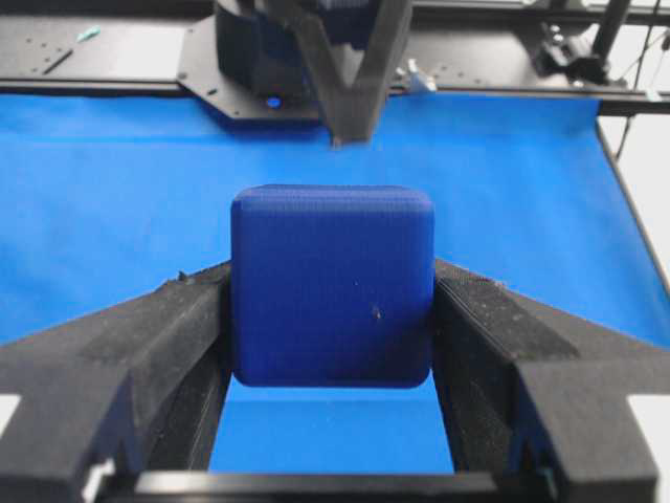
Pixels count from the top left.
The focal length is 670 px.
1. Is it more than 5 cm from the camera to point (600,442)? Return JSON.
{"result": true}
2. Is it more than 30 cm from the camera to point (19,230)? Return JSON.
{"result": true}
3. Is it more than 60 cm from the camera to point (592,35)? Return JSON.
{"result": true}
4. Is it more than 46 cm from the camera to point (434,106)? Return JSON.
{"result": true}
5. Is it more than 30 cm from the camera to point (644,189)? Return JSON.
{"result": true}
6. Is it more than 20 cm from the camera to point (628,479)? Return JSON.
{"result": false}
